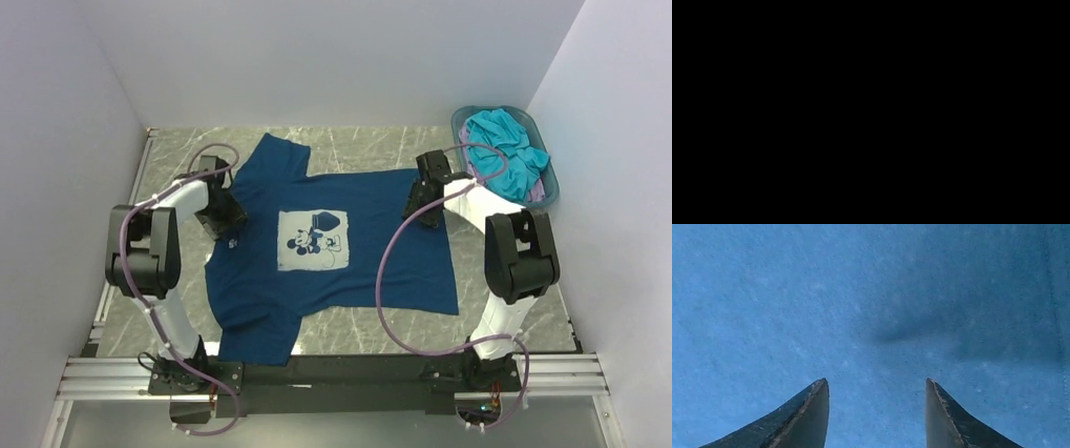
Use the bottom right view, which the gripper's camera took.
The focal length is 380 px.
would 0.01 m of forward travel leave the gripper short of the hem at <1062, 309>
yes
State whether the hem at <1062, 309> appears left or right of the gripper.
right
